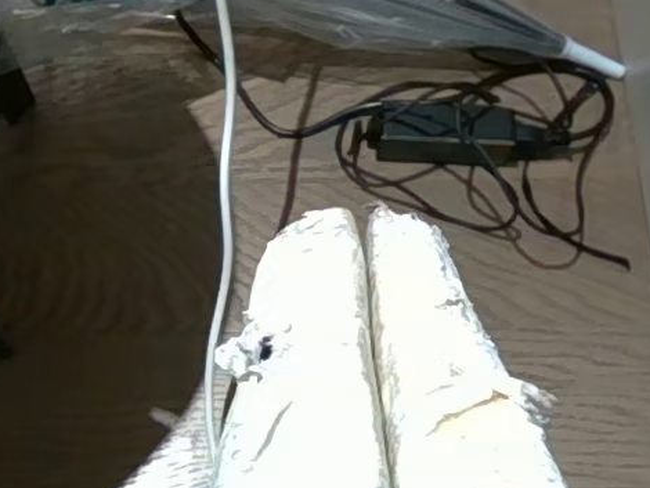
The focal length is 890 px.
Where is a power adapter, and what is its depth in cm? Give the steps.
Location: (411, 133)
Edge pixels: (368, 133), (549, 133)
Span in pixels = 549 - 368 = 181 px
Physical span ≈ 14.9 cm
Depth = focal length × physical span / span in pixels = 890 × 14.9 / 181 = 73.3 cm
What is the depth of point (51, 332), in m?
0.71
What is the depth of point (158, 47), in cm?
83.6
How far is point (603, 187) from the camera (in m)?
0.72
